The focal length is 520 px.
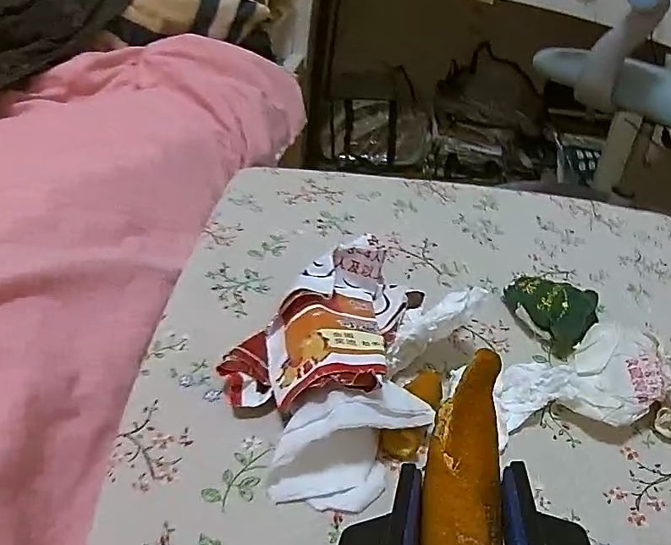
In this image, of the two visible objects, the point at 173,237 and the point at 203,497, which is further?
the point at 173,237

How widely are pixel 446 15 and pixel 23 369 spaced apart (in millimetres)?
1667

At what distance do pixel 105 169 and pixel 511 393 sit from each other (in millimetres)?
347

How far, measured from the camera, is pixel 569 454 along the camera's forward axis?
245mm

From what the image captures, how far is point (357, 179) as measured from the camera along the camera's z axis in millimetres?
491

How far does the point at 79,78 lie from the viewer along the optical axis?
55.8 cm

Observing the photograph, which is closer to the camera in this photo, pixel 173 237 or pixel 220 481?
pixel 220 481

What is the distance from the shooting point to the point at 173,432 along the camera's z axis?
247 mm

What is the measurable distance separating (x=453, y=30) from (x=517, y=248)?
1414 millimetres

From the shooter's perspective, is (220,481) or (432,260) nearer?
(220,481)

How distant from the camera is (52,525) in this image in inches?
7.63

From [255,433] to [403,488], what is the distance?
160 mm

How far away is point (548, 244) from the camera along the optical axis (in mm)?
429

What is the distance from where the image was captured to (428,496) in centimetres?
10.2

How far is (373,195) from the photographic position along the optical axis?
469mm

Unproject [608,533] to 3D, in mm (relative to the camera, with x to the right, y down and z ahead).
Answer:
(128, 125, 202)

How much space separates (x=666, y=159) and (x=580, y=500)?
1.088m

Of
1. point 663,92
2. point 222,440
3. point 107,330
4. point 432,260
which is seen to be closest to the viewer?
point 222,440

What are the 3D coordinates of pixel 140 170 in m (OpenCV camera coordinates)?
(-0.168, -0.088, 0.416)

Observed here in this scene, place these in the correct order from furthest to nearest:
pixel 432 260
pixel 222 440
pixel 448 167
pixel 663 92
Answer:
pixel 448 167 > pixel 663 92 > pixel 432 260 > pixel 222 440

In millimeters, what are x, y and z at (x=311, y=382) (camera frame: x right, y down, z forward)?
(-12, 50, 237)

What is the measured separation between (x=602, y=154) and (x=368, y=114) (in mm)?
685

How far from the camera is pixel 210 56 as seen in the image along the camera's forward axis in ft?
2.120
